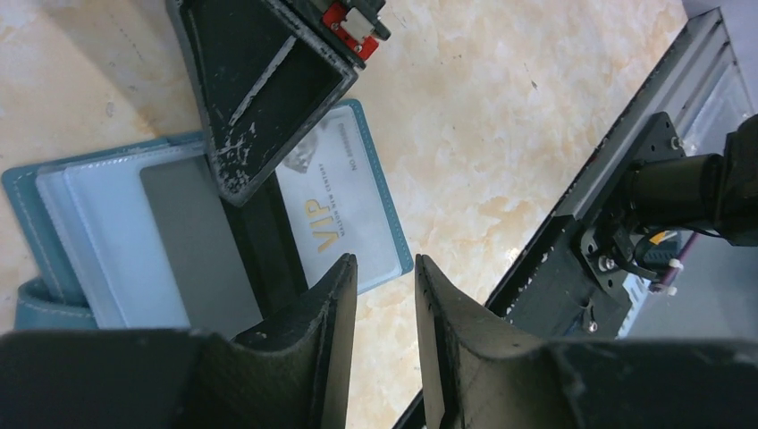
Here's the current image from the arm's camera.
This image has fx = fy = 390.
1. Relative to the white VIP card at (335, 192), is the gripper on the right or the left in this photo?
Right
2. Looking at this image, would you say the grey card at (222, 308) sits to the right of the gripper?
No
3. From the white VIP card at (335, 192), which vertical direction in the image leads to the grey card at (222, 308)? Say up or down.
Down
